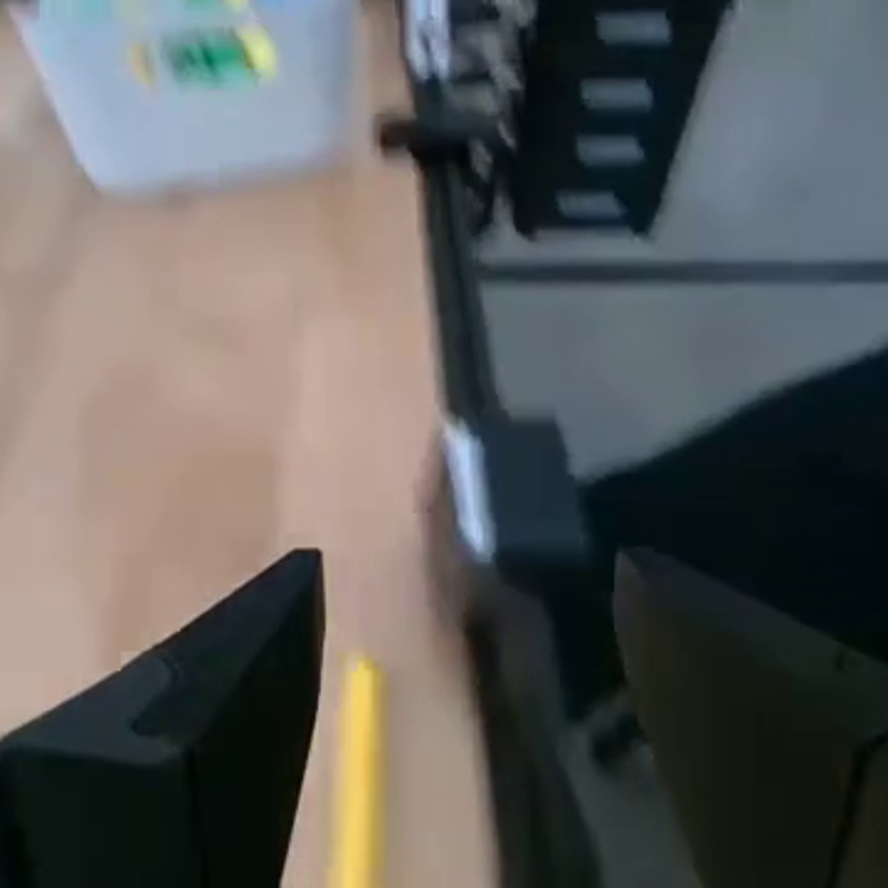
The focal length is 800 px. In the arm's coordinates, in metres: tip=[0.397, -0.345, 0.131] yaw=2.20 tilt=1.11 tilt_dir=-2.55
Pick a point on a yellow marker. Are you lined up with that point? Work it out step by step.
Yellow marker: pixel (356, 842)
Where the gripper would land if lowered straight down: (417, 863)
Offset right in the picture ~ -0.016 m
Offset up in the picture ~ 0.004 m
Picture right, in the arm's axes = (cos(yaw), sin(yaw)) = (cos(2.20), sin(2.20)) = (-0.589, 0.808)
Picture up, in the arm's axes = (-sin(yaw), cos(yaw)) = (-0.808, -0.589)
Move = offset right * picture right + offset up * picture up = -0.016 * (-0.589, 0.808) + 0.004 * (-0.808, -0.589) = (0.006, -0.015) m
Goal = tip + move = (0.397, -0.345) + (0.006, -0.015) = (0.403, -0.360) m
Length of the move = sqrt(0.006**2 + (-0.015)**2) = 0.016 m
Lined up (within 0.02 m)? 0.016 < 0.02, so yes
